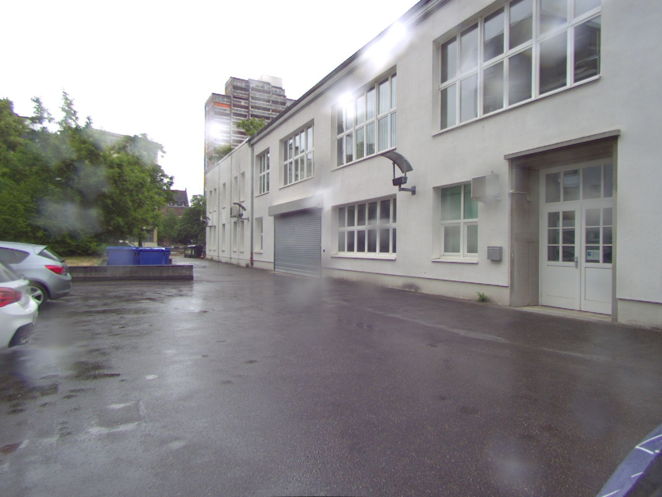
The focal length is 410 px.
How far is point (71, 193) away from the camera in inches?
822

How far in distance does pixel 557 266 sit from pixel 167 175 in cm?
5134

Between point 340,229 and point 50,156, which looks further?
point 50,156

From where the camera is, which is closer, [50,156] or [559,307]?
[559,307]

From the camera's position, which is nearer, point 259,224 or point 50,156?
point 50,156

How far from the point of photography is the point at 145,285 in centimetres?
1418

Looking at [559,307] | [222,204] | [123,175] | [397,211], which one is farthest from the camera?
[222,204]

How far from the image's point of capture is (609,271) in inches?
347

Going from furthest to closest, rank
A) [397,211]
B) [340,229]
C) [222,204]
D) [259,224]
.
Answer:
[222,204] > [259,224] > [340,229] > [397,211]

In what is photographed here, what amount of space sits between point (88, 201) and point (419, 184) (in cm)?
1806

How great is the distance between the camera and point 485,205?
10.7 metres

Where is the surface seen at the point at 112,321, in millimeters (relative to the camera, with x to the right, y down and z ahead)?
(-4280, 1365, 7926)

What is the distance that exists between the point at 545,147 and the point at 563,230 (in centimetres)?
196

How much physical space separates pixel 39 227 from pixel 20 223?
1060mm

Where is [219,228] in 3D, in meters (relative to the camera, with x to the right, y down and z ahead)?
(-10.09, -1.75, 36.91)

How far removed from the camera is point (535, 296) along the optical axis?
10.1 metres

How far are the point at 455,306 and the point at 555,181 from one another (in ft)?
12.7

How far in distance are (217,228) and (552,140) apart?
106ft

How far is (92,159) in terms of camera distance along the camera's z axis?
2191 centimetres

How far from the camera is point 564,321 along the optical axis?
312 inches

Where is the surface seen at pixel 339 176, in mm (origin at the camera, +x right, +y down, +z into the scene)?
(333, -2972, 17507)

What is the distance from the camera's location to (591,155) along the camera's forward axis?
9.01 metres

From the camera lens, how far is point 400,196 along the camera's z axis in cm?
1375
